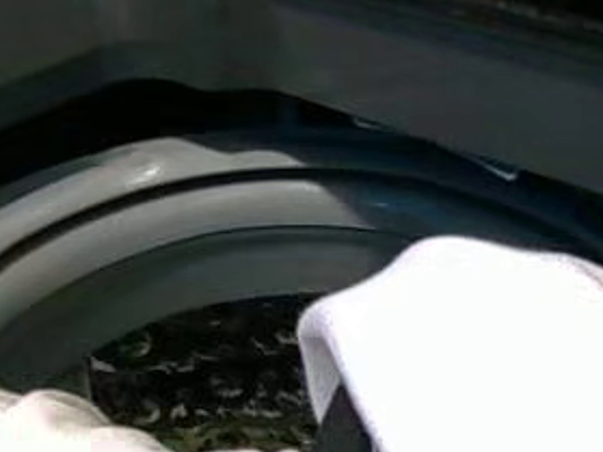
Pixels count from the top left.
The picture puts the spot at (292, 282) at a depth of 21.2 inches.
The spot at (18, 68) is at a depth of 19.0 inches.
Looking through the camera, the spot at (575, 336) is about 2.8 inches away.
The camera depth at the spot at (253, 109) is 20.8 inches.
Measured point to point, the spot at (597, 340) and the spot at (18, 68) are 18.1 inches apart.
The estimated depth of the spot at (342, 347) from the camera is 3.2 inches.
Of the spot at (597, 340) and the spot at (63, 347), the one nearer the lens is the spot at (597, 340).
